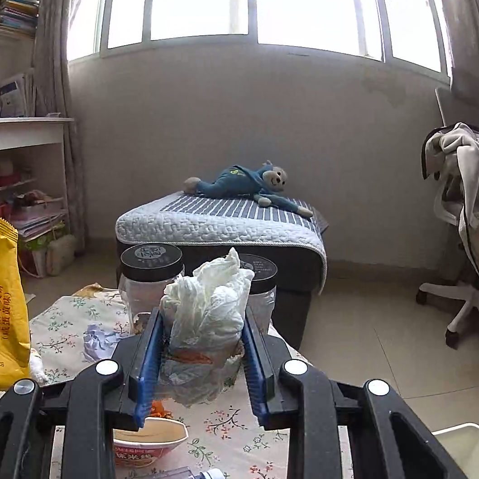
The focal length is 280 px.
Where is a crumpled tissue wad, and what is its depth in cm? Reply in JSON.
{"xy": [207, 308], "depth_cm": 9.9}
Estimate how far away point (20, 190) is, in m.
1.221
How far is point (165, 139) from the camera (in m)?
1.205
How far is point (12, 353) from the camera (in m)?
0.151
